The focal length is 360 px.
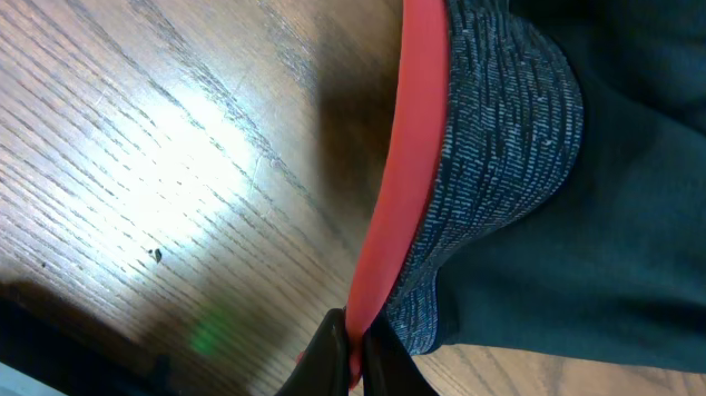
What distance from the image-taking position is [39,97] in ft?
0.444

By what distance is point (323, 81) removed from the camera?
147 mm

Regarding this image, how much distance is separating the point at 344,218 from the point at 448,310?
0.241ft

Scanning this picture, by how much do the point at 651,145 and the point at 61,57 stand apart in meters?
0.248

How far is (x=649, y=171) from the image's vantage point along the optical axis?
0.540 feet

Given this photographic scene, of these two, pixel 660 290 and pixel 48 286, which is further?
pixel 660 290

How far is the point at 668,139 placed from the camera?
0.163m

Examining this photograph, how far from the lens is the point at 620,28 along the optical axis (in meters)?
0.153

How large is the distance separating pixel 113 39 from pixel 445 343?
0.204m

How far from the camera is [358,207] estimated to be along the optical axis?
167 millimetres

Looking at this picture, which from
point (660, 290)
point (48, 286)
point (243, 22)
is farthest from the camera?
point (660, 290)

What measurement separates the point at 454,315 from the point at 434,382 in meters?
0.055

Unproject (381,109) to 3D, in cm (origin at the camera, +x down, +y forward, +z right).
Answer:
(-3.7, 15.4, 1.2)

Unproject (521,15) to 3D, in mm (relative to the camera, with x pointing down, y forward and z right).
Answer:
(-77, 151, 71)

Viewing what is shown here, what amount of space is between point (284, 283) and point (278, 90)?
0.294 ft

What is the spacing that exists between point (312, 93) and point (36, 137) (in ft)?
0.355

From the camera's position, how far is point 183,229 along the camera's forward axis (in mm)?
160

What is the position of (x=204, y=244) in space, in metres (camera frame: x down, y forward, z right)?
(0.021, 0.163, -0.067)

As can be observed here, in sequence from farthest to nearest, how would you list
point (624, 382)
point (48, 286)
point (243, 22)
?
point (624, 382) → point (48, 286) → point (243, 22)

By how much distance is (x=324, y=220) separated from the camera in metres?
0.167

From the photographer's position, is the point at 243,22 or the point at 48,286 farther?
the point at 48,286

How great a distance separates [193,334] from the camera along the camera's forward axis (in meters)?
0.179

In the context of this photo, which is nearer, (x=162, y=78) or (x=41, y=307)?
(x=162, y=78)
